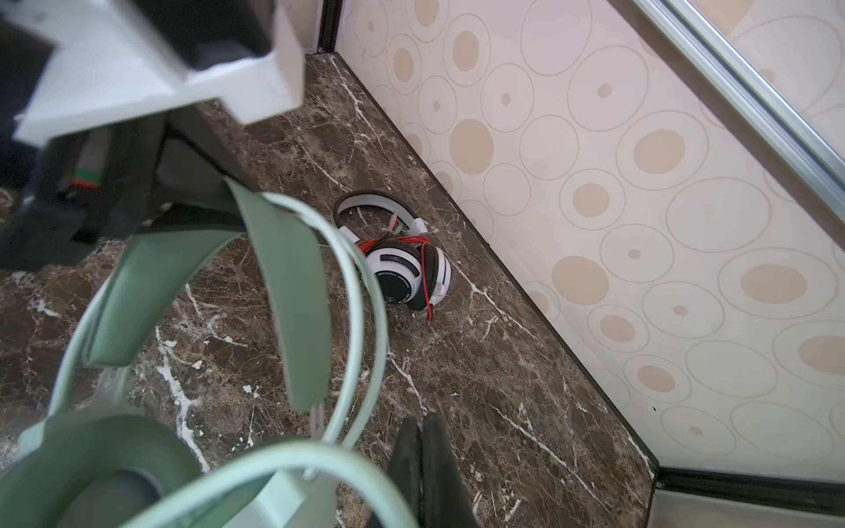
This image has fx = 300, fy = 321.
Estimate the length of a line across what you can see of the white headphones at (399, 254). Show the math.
True size ~ 23.4 cm
Edge pixels: (358, 191), (433, 305)
Size in the image = sqrt((433 - 358)**2 + (305 - 191)**2) = 136 px
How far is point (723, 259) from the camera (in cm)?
42.4
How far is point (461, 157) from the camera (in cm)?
64.1
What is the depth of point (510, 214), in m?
0.624
